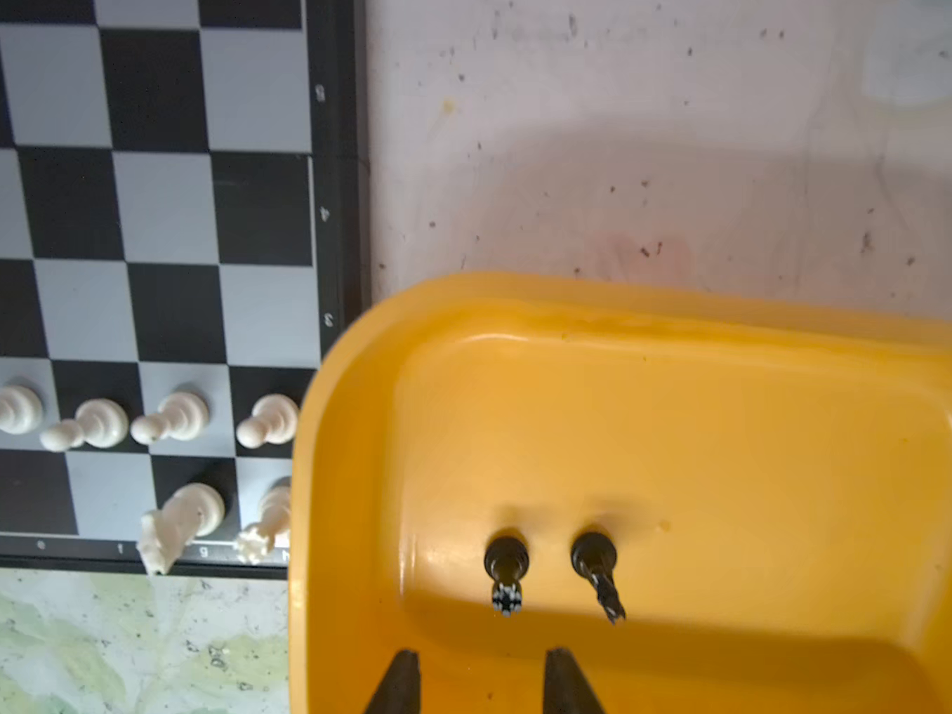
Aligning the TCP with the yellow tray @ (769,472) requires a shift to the right.
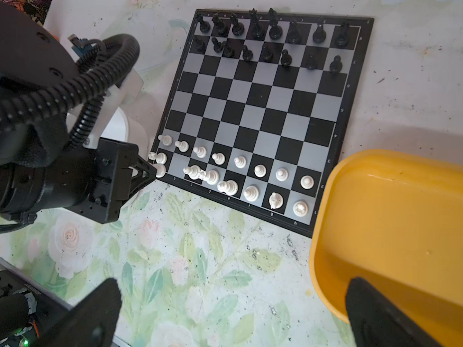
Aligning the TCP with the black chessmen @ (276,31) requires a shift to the right.
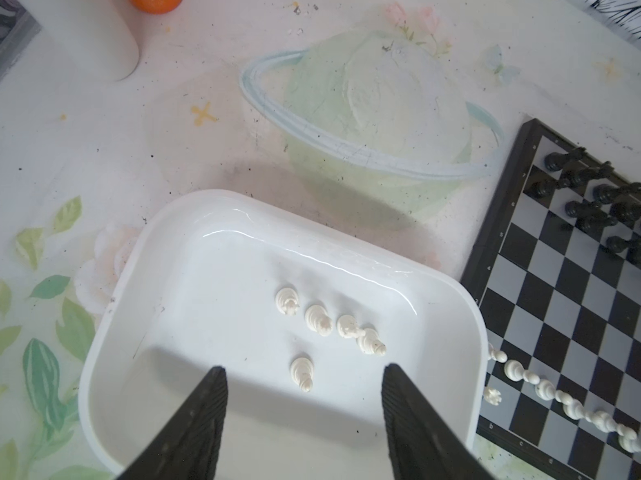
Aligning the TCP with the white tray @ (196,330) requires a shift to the left.
